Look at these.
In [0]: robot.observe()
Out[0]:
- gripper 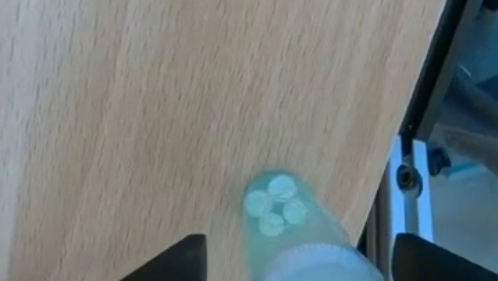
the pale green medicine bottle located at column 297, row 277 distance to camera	90 mm.
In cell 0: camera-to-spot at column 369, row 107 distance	147 mm.
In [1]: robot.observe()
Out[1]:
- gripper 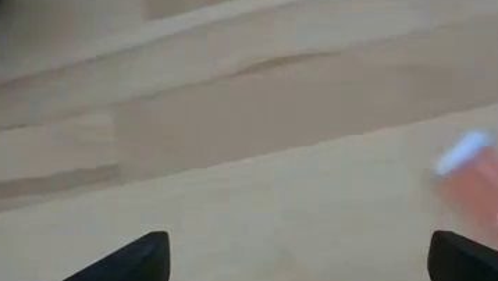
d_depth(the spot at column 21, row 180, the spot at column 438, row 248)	152 mm.
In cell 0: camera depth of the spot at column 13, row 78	134 mm.
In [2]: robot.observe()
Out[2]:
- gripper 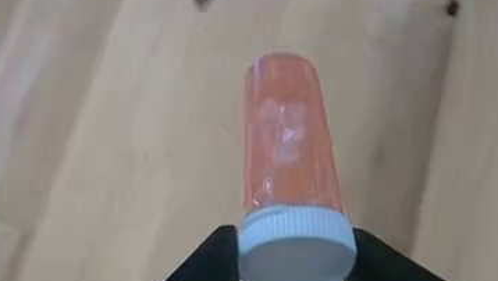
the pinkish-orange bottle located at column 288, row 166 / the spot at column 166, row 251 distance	246 mm.
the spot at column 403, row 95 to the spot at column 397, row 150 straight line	43 mm.
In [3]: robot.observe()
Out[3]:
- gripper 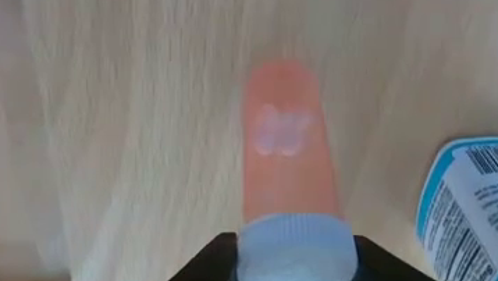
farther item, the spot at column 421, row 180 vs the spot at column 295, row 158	The spot at column 421, row 180.
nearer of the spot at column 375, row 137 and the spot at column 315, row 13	The spot at column 315, row 13.
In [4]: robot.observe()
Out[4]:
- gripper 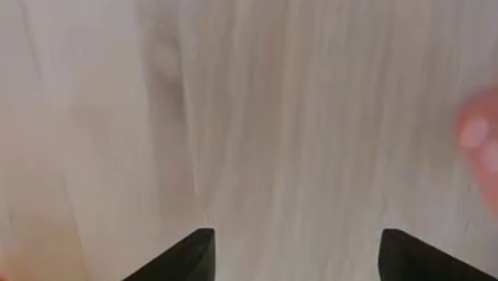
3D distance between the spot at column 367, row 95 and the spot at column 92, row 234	163 mm.
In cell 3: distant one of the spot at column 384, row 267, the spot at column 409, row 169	The spot at column 409, row 169.
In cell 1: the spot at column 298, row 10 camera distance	256 mm.
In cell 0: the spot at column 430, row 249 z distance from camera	89 mm.
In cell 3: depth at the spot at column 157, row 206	172 mm.
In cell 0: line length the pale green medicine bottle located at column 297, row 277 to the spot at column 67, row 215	89 mm.
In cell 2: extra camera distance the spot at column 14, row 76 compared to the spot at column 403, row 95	58 mm.
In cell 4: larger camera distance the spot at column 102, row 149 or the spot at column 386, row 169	The spot at column 102, row 149.
